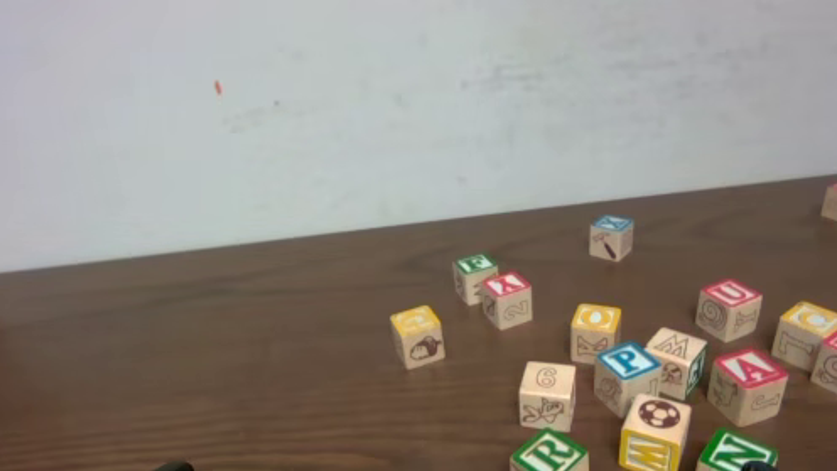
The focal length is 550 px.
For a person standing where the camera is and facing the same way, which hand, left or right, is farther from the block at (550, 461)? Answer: left
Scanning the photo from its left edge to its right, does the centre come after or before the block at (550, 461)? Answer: before
